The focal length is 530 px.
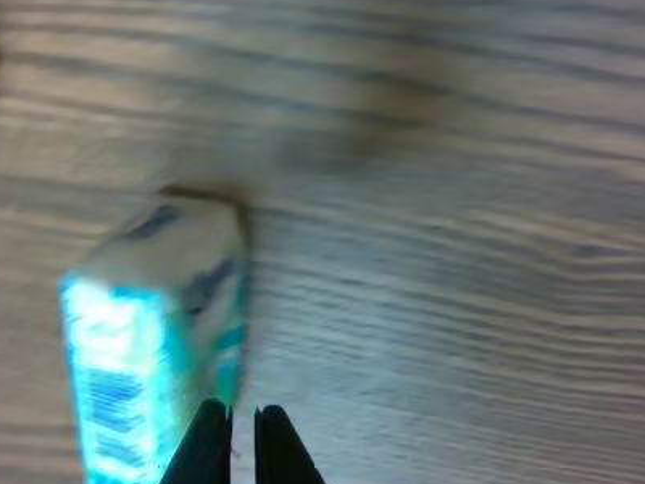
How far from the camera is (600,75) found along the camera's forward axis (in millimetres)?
121

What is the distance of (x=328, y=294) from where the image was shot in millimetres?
148

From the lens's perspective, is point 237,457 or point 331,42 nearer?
point 331,42

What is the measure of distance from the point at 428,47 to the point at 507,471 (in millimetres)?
126

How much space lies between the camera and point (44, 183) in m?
0.142

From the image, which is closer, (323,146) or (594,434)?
(323,146)

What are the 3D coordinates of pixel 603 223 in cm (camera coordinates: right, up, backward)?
(6.7, 0.4, -13.4)

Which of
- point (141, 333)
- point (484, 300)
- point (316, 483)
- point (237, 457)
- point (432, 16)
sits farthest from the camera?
point (237, 457)

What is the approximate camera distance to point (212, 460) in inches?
2.78

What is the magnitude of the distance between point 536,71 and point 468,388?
0.087m

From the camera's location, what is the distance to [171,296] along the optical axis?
96 mm

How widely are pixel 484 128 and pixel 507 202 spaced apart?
1.9 centimetres

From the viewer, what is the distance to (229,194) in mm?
139

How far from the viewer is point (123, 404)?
101mm

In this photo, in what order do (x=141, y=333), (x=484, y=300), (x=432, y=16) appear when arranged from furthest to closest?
(x=484, y=300)
(x=432, y=16)
(x=141, y=333)

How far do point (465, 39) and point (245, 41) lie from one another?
5.0 centimetres

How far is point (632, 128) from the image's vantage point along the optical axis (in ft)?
0.409

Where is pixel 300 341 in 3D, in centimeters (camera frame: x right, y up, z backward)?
(-0.7, -2.9, -15.5)

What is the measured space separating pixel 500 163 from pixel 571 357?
58mm

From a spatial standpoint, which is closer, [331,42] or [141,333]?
[141,333]

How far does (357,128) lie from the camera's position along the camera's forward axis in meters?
0.129

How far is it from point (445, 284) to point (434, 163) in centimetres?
3.3

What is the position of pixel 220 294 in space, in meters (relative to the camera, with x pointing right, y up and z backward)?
(-0.024, -0.012, -0.122)
